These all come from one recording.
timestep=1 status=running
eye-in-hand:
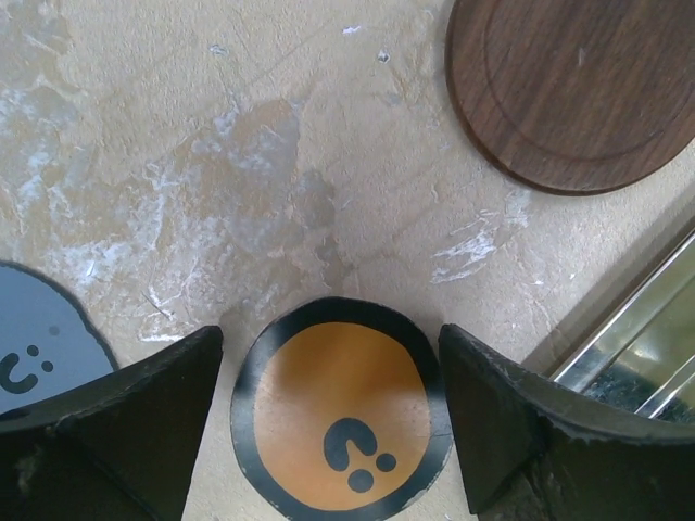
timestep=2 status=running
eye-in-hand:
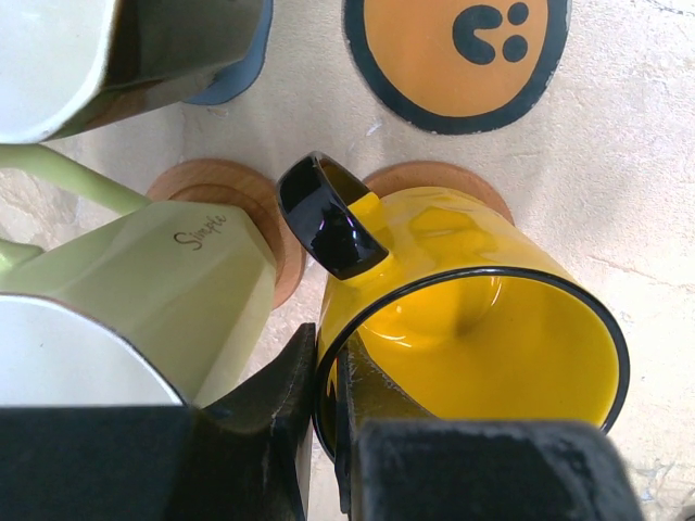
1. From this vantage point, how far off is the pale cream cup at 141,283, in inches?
4.9 inches from the camera.
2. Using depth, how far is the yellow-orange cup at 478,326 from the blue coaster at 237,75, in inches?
Looks like 6.1 inches.
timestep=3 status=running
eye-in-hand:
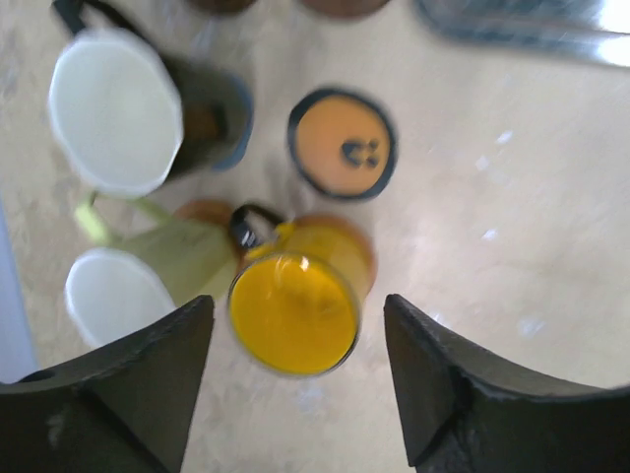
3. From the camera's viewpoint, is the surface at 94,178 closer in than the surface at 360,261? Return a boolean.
true
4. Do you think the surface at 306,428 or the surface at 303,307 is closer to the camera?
The surface at 303,307 is in front.
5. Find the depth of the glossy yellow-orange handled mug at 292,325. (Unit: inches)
It's roughly 10.2 inches from the lens.
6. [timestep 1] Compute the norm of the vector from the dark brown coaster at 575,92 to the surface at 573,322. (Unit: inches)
About 3.1 inches.
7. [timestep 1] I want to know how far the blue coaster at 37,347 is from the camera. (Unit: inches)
The camera is 6.0 inches from the blue coaster at 37,347.
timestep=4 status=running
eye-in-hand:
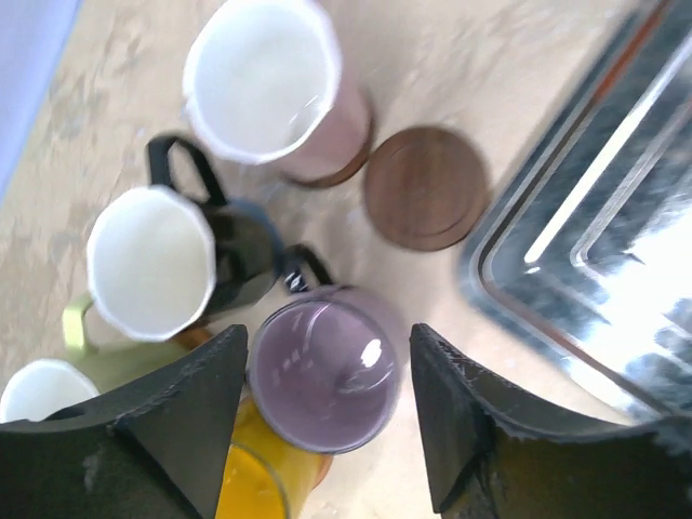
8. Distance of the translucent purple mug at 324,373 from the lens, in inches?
11.9 inches.
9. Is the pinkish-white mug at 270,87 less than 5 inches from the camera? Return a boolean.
false
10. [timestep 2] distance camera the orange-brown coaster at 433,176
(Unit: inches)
Somewhere near 7.6 inches.
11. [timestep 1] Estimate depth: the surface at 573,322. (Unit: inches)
About 5.9 inches.
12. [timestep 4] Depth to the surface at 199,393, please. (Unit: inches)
I'd estimate 3.9 inches.
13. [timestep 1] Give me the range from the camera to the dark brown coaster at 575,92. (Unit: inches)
About 5.3 inches from the camera.
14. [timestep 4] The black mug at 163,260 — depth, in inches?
The camera is 10.2 inches from the black mug at 163,260.
